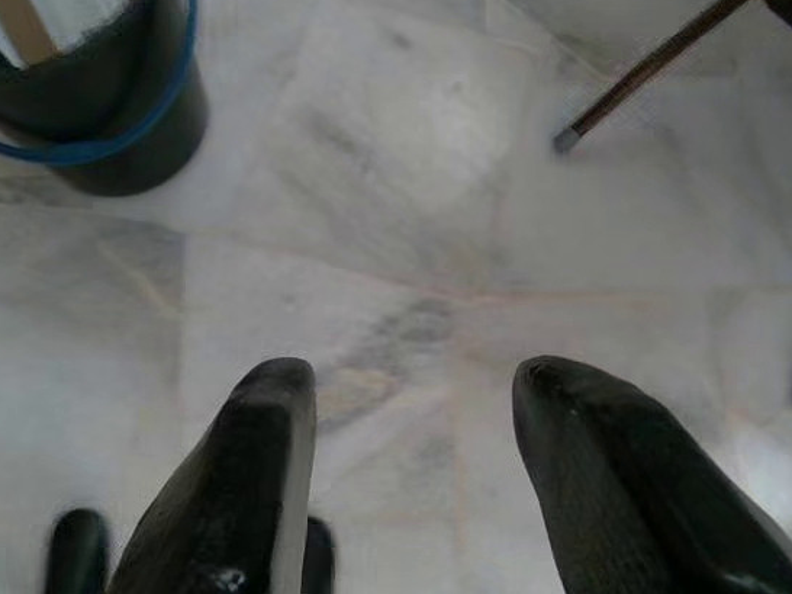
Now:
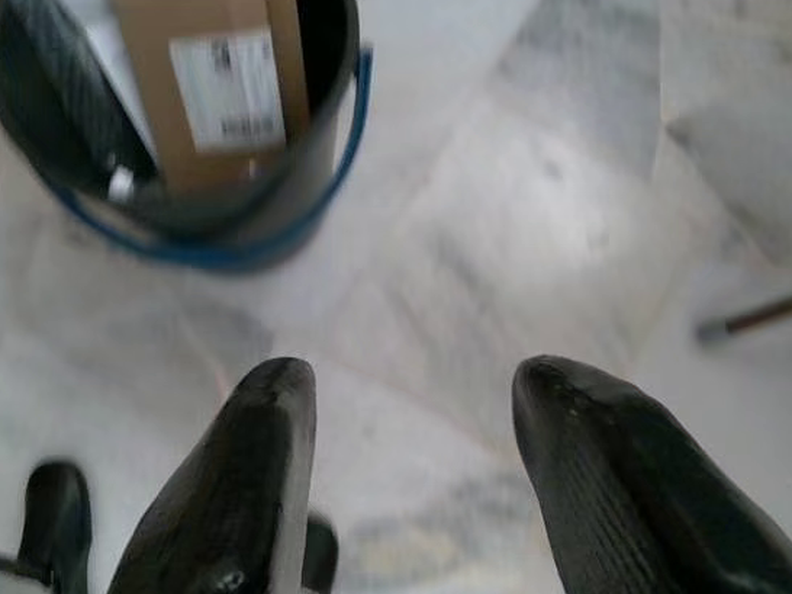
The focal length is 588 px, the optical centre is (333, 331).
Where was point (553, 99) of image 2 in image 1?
out of view
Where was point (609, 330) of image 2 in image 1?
[480, 160]
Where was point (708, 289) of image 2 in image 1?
[556, 107]
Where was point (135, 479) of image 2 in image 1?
[84, 394]
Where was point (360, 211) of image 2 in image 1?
[239, 112]
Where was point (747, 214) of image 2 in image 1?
[573, 39]
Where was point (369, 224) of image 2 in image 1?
[249, 121]
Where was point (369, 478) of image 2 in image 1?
[297, 337]
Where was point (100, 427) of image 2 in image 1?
[42, 356]
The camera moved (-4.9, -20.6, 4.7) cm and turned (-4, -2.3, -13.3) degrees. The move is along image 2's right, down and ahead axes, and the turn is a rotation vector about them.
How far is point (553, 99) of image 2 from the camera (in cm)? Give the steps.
In image 1: out of view, so can't triangulate
Depth ≈ 68.5 cm
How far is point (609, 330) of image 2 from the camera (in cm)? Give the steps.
In image 1: (480, 160)
Lens distortion: small
With the camera's turn undone = (480, 160) rotated by (4, 2.3, 13.3) degrees = (550, 155)
Parallax in y = 155 − 330 = -175 px
Pixels from centre = 155 − 331 = -176 px
Depth = (focal length × move down − pixels from centre × move ahead) ÷ parallax = (588 × (-20.6) − (-176) × 4.7) ÷ (-175) = (-12112.8 − (-827.2)) ÷ (-175) = -11285.6 ÷ (-175) = 64.5 cm
